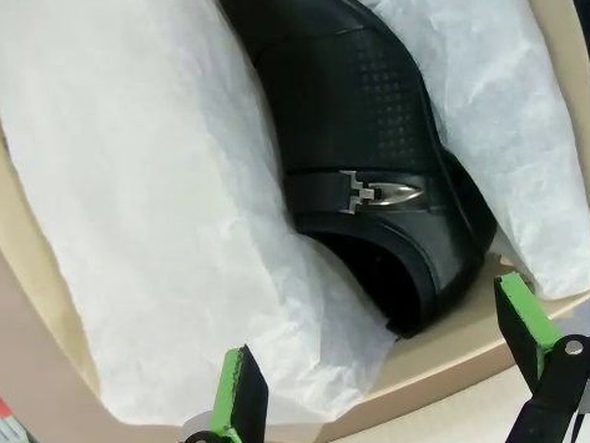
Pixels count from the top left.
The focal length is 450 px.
In camera coordinates, the surface at [177, 165] has a depth of 22 cm.
When the surface at [500, 350] and the surface at [155, 394] are compared by camera distance, the farther is the surface at [500, 350].
Between the surface at [507, 303] and the surface at [524, 48], the greater distance from the camera belongs to the surface at [524, 48].
The camera is separated from the surface at [381, 84] by 23 cm.
From where the picture was taken, the surface at [560, 288] is about 26 cm away.
